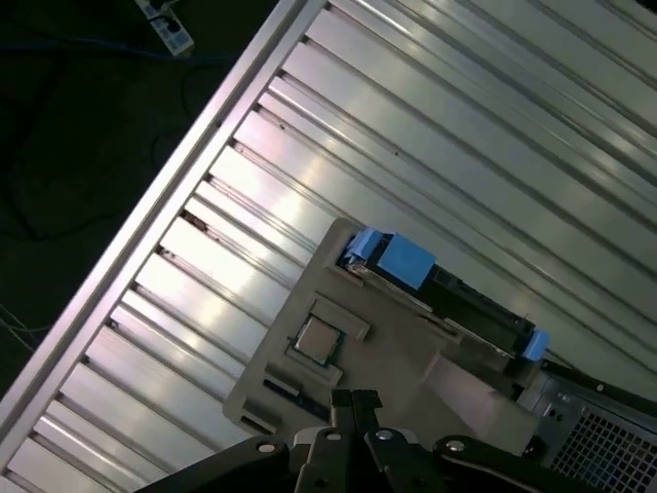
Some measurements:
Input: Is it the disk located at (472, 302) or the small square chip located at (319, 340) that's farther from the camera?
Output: The small square chip.
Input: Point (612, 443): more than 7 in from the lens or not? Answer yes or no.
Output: Yes.
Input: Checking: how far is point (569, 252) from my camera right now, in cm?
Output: 38.5 cm.
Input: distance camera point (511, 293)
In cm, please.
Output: 38.2 cm.
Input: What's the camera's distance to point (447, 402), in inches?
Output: 12.0 in.
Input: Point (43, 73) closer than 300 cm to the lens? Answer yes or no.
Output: Yes.
